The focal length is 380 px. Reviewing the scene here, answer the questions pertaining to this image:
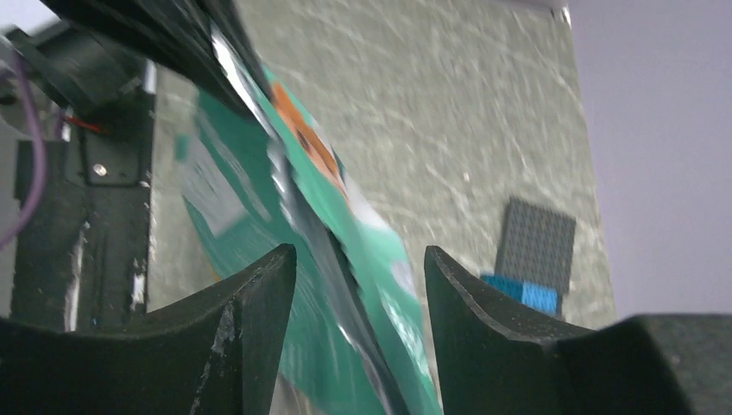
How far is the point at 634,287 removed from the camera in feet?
2.006

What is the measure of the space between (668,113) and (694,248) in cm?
20.6

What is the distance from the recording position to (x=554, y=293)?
56.4 cm

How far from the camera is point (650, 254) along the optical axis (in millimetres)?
590

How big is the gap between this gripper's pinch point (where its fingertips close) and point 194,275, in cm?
35.8

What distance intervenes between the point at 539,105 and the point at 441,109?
7.94 inches

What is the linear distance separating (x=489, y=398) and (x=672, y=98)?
693 millimetres

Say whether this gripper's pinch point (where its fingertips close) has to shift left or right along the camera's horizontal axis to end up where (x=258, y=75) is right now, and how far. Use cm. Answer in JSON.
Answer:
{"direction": "left", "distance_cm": 3.8}

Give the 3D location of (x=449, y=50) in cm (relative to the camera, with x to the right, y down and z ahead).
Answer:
(12.6, -25.6, 61.7)

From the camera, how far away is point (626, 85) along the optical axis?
63.1 centimetres

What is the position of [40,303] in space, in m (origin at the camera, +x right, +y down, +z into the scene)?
(-0.343, 0.101, 0.382)

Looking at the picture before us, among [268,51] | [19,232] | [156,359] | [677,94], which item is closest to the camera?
[156,359]

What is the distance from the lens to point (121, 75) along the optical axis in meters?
0.341

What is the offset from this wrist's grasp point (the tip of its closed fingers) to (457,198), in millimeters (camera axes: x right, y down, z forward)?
(135, -30, 422)

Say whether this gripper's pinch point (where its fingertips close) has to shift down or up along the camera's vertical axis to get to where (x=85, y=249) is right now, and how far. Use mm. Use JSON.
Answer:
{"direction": "down", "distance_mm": 29}

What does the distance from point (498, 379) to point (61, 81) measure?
1.314 feet

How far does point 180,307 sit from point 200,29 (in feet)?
0.292

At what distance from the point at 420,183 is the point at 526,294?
22.3cm

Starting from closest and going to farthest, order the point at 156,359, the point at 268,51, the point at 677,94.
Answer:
the point at 156,359, the point at 268,51, the point at 677,94

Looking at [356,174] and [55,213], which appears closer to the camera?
[55,213]

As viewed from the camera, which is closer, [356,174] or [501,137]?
[356,174]

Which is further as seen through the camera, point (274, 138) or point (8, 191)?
point (8, 191)

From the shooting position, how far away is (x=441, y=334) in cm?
11.0

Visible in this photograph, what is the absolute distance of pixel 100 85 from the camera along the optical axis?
33.2 centimetres

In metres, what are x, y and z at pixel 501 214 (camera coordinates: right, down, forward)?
(0.204, 0.014, 0.592)

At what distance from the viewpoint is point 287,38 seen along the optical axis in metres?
0.527

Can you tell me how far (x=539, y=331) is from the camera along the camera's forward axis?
66 mm
